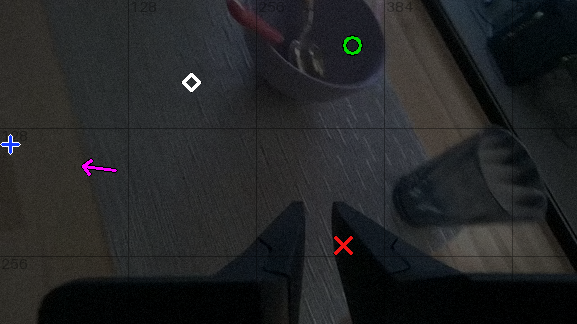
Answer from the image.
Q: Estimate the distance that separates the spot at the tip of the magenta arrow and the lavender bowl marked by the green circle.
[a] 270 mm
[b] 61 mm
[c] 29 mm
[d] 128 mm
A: a
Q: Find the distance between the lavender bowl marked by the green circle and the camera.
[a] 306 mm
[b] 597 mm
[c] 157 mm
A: a
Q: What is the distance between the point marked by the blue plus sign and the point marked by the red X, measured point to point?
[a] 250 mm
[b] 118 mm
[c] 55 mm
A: a
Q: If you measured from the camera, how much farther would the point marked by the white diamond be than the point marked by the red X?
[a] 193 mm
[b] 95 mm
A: a
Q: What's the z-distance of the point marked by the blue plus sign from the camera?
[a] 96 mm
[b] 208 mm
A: b
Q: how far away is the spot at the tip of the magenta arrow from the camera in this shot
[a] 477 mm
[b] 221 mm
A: b
